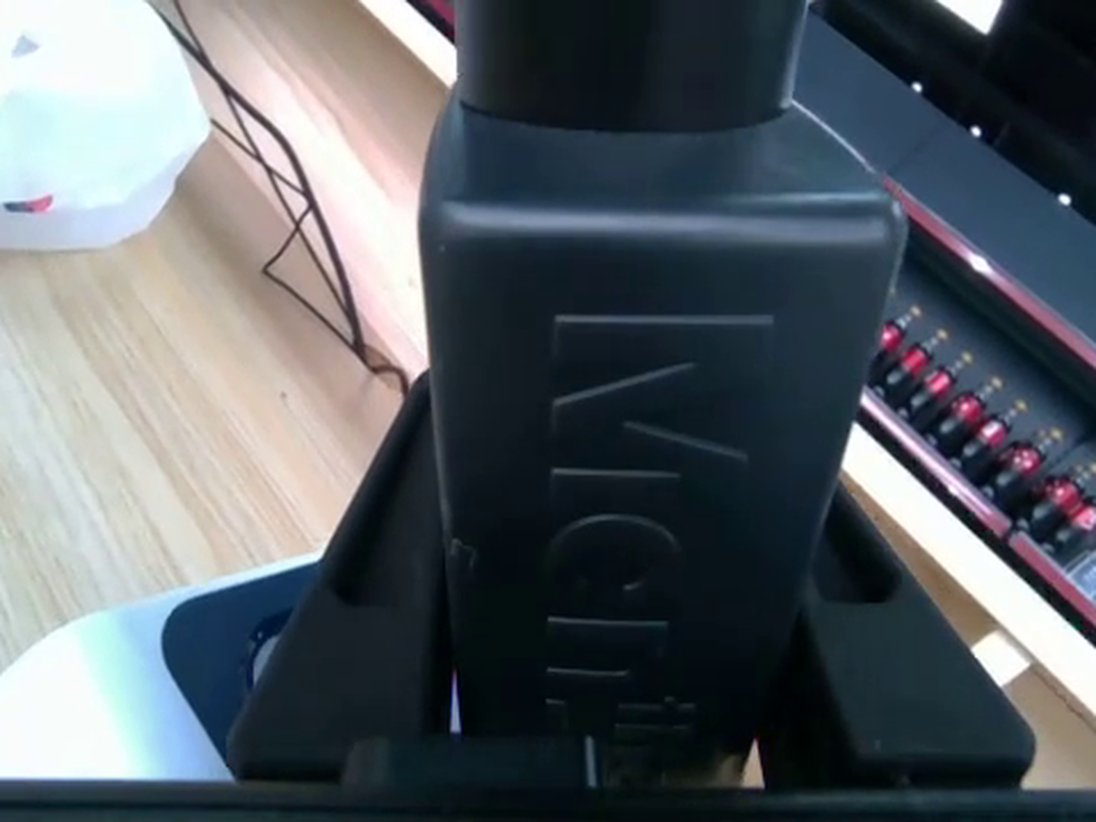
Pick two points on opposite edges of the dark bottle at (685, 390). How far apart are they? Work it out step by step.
Real span ≈ 3.5 cm
Opposite edges: (432, 390), (859, 390)
Span in the image = 859 - 432 = 427 px
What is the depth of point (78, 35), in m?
0.279
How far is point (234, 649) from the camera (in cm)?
12.4
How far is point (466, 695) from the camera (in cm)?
8.3
